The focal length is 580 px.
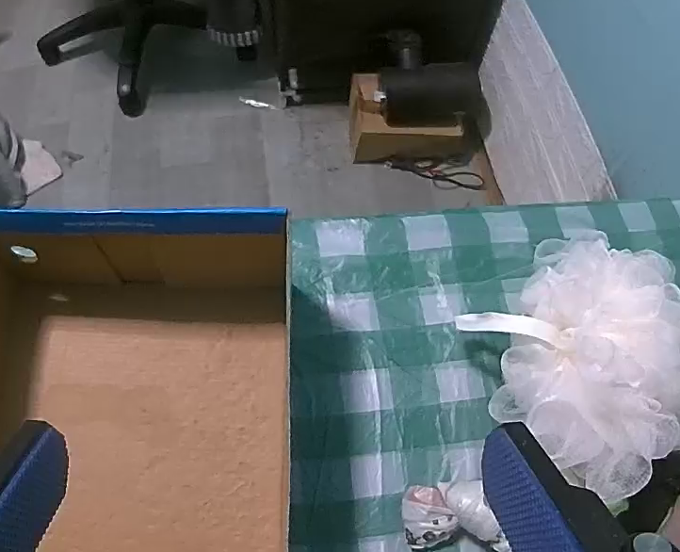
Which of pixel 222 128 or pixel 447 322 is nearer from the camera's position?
pixel 447 322

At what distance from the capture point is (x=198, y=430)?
0.38 m

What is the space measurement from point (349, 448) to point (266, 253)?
0.14 metres

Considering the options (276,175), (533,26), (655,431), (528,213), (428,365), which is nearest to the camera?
(655,431)

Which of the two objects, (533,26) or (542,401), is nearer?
(542,401)

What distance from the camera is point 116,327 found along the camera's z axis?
401 millimetres

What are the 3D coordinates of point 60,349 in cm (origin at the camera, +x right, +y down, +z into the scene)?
(-20.5, 5.6, 39.1)

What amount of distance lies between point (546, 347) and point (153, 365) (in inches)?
10.47

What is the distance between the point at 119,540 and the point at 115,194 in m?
1.02

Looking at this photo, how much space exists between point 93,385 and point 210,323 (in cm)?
9.7

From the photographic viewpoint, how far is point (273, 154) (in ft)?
4.26

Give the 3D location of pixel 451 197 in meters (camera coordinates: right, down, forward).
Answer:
(0.254, -0.176, 1.288)

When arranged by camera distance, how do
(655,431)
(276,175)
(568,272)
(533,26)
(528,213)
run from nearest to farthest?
(655,431) < (568,272) < (528,213) < (533,26) < (276,175)

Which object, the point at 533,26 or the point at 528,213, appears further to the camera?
the point at 533,26

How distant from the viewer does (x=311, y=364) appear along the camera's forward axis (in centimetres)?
40.6

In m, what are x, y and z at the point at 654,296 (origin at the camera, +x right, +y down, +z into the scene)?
(0.201, 0.013, 0.331)

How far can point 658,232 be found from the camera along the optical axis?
1.554 feet

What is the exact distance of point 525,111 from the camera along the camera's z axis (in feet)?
3.60

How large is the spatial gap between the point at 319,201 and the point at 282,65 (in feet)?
1.04

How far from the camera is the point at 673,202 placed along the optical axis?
0.49 meters

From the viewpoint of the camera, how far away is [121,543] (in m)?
0.34

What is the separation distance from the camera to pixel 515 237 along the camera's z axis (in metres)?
0.46

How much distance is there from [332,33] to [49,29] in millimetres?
904
